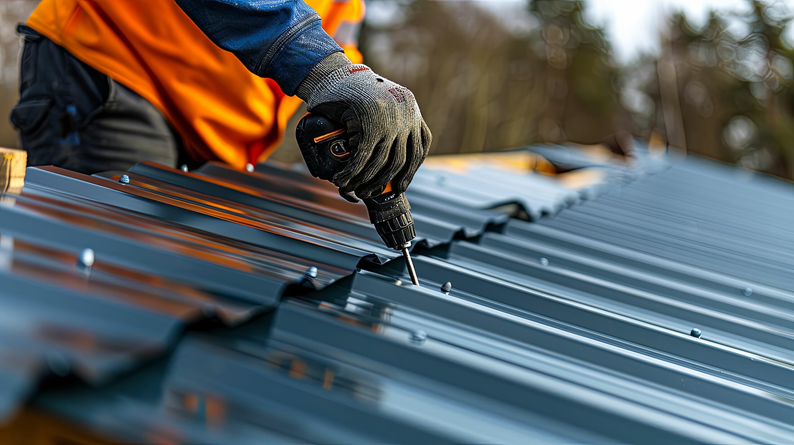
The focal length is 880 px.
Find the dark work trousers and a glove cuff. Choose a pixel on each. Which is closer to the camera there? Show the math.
Dark work trousers: at (86, 115), depth ≈ 140.3 cm
Glove cuff: at (322, 73), depth ≈ 109.6 cm
Depths: 109.6 < 140.3
Closer: glove cuff
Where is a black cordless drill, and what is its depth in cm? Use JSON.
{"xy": [333, 158], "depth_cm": 105.7}
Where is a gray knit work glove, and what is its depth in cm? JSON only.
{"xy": [368, 125], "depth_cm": 102.5}
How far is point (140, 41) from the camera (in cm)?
136.3
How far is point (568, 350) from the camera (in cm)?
93.1
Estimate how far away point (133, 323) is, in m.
0.740
